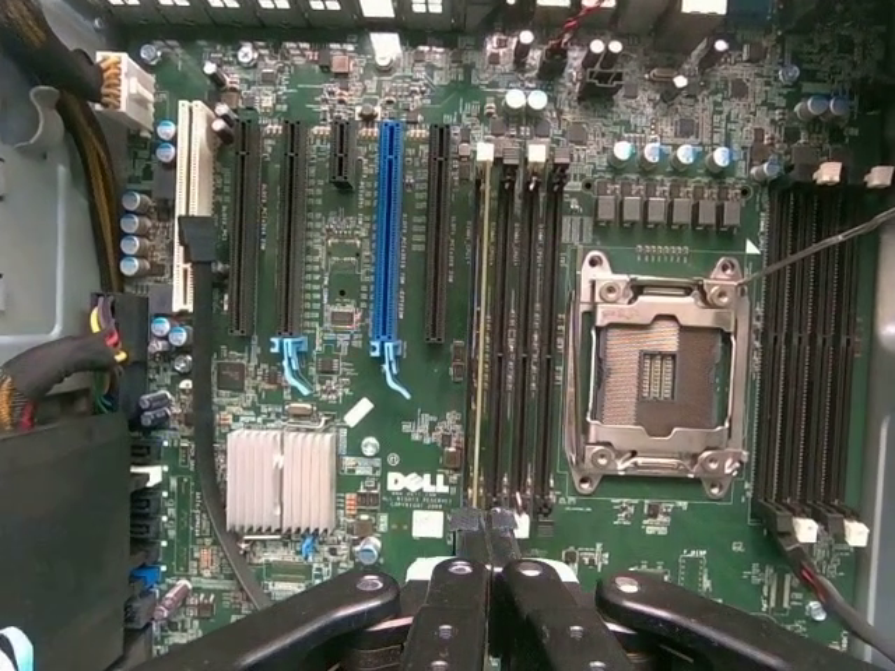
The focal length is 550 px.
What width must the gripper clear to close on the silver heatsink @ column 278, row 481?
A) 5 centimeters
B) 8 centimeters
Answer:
A
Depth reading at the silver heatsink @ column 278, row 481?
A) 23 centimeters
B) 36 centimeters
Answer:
A
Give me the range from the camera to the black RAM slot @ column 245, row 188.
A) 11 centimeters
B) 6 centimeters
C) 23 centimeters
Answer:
C
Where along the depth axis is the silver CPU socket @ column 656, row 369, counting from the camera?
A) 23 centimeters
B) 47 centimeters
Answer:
A
